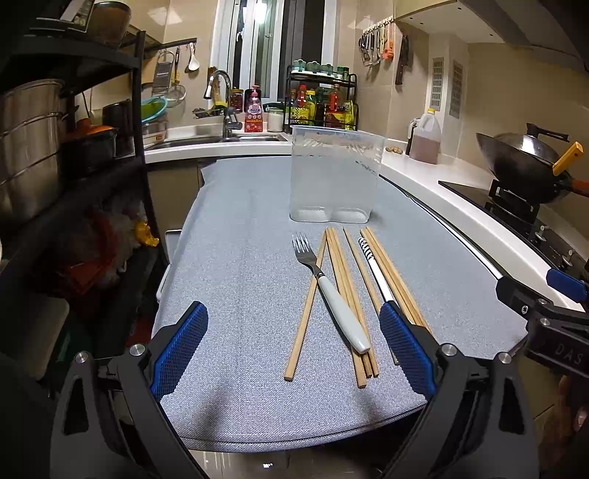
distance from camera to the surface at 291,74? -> Close to 39.4 inches.
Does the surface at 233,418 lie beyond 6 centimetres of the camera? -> Yes.
